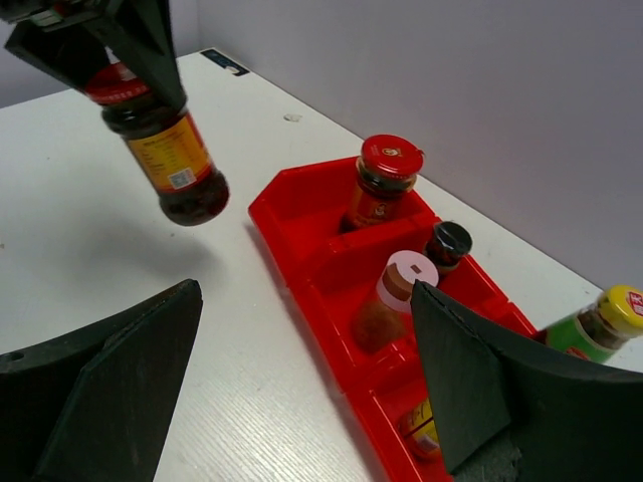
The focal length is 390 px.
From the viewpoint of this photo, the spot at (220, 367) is 37 centimeters away.
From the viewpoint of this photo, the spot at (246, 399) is 36 centimeters away.
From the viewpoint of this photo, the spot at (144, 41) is 24 centimeters away.
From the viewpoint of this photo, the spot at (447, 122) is 55 centimeters away.
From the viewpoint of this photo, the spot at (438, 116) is 55 centimeters away.
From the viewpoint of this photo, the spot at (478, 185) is 56 centimeters away.
